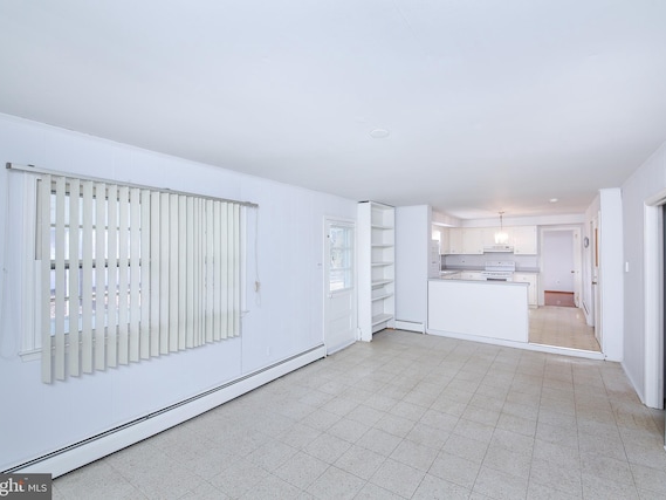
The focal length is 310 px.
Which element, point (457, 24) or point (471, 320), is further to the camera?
point (471, 320)

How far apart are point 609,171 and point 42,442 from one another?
556 centimetres

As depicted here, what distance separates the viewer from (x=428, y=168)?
3.26m

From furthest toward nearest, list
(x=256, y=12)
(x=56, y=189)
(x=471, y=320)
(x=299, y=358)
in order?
(x=471, y=320), (x=299, y=358), (x=56, y=189), (x=256, y=12)

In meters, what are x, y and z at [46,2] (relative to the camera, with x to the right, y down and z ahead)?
(-1.02, -0.88, 1.15)

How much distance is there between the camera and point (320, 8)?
114cm

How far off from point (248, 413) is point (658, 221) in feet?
14.2

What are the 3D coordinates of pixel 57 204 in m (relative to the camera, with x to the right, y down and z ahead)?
(-1.91, -0.32, 2.25)

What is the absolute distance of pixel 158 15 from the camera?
1203mm

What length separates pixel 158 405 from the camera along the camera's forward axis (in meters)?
2.79

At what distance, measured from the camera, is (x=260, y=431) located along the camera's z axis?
2737mm

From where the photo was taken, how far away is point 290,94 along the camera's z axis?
1.76m

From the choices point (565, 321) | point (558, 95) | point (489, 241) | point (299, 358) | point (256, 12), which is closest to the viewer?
point (256, 12)

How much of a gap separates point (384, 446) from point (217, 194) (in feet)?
9.26

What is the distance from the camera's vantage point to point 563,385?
3473 mm

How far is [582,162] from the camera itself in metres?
2.97

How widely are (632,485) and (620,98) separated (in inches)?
96.2

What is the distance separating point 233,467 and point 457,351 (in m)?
3.62

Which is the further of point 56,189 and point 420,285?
point 420,285

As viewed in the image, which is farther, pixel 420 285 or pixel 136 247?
pixel 420 285

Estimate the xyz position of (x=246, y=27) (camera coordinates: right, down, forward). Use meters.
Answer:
(-0.34, -0.89, 1.25)

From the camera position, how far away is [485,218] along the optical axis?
8309 mm

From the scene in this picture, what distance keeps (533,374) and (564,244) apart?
8482 mm
